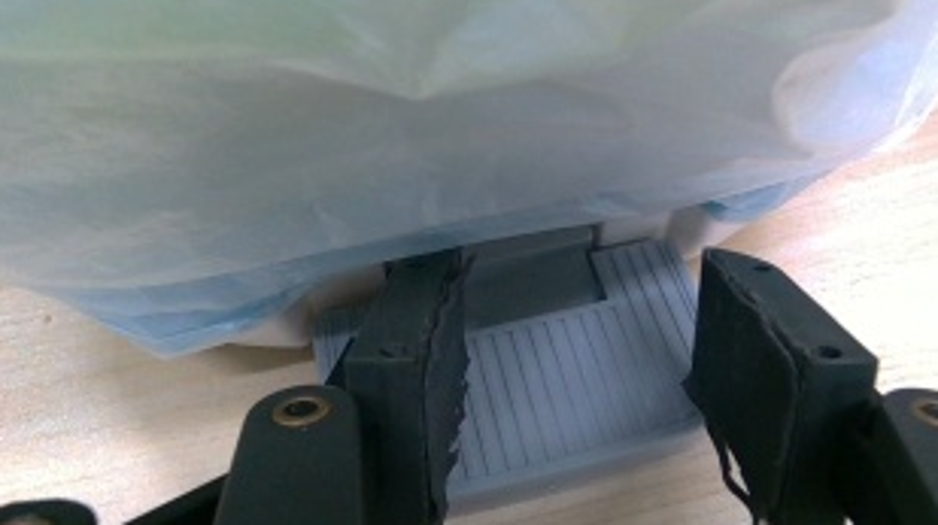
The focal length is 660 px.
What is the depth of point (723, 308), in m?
0.09
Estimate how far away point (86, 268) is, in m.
0.07
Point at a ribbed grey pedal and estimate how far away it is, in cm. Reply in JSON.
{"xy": [578, 408], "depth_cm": 10.1}
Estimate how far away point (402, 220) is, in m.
0.08
